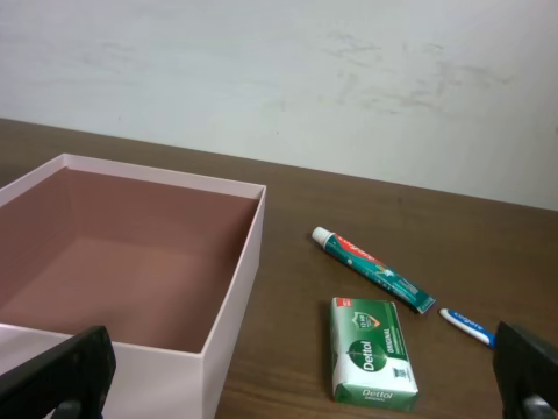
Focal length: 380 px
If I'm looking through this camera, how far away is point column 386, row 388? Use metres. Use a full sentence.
Point column 386, row 388 lies at roughly 0.251 metres from the camera.
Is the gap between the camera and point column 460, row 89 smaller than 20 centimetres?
No.
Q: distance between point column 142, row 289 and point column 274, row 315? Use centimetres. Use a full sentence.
A string stretched from point column 142, row 289 to point column 274, row 315 would measure 12.2 centimetres.
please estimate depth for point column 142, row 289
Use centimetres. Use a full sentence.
The distance between the lens and point column 142, row 289 is 34.5 centimetres.
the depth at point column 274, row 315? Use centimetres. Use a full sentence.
Point column 274, row 315 has a depth from the camera of 33.4 centimetres.
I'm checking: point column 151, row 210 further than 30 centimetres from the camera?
Yes.
